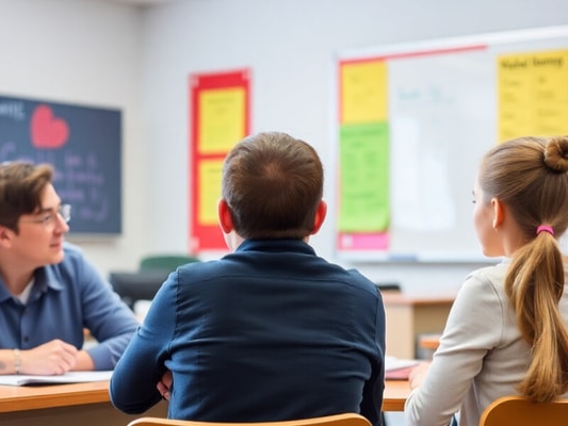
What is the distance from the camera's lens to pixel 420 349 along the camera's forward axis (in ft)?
16.4

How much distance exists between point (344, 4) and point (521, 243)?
15.4 ft

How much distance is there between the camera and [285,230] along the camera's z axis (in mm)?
1772

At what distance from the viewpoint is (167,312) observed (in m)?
1.74

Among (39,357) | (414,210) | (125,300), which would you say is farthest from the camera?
(414,210)

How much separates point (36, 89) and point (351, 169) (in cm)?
200

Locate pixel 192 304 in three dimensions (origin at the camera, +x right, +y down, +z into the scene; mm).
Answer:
(-139, 138, 1717)

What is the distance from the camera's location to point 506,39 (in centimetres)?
590

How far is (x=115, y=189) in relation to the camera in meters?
7.26

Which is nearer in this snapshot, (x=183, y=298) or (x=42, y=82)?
(x=183, y=298)

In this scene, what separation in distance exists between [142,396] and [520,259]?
2.23 feet

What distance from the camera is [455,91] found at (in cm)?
606

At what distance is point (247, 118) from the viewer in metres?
7.01

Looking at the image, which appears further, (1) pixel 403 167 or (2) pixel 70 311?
(1) pixel 403 167

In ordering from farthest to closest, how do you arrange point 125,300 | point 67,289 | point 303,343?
point 125,300 > point 67,289 > point 303,343

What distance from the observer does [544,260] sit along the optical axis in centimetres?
194

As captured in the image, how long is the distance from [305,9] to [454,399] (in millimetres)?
5042

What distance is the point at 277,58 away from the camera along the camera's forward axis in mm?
6871

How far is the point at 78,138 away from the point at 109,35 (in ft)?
2.63

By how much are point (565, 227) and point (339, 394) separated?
0.57 meters

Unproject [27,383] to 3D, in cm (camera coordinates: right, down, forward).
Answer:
(-51, 34, 223)

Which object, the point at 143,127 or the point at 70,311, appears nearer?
the point at 70,311

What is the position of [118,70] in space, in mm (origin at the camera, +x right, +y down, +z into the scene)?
(-1086, -935, 7440)
